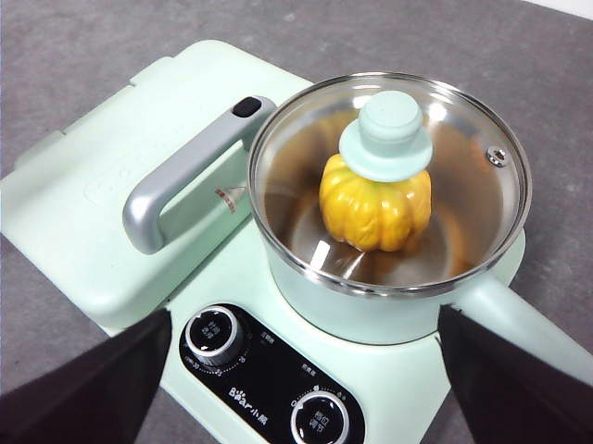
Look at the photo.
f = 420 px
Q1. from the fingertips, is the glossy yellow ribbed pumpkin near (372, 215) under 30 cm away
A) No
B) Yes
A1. B)

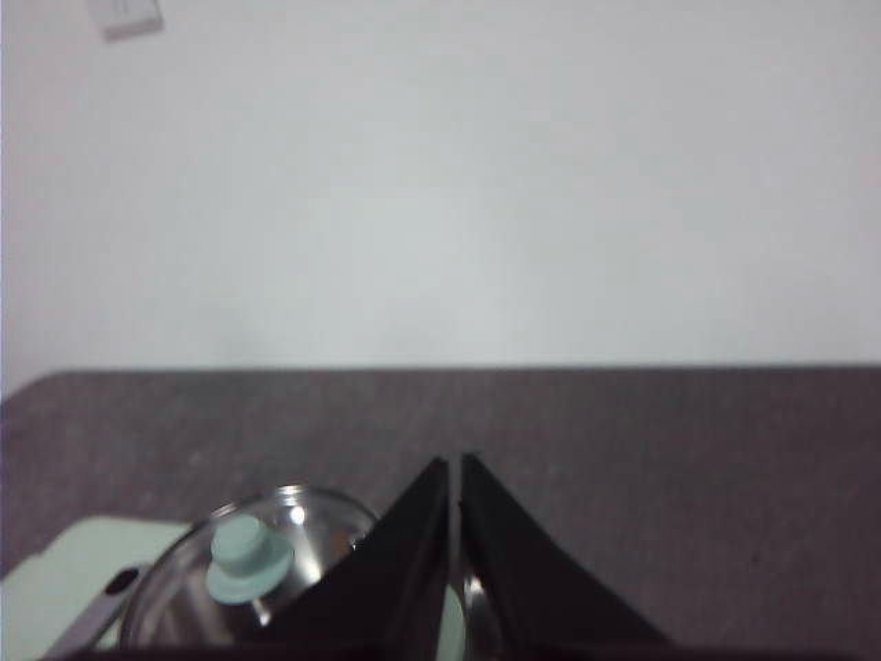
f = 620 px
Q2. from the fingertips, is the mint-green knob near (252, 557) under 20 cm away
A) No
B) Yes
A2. A)

